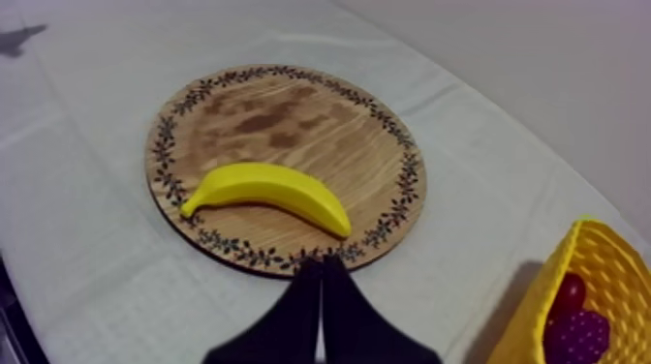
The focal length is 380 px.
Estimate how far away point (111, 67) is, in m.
0.416
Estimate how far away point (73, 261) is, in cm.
25.7
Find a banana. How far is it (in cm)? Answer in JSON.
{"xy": [267, 183], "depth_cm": 32.5}
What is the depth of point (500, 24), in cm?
54.3
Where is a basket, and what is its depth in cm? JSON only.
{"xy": [593, 255], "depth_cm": 32.3}
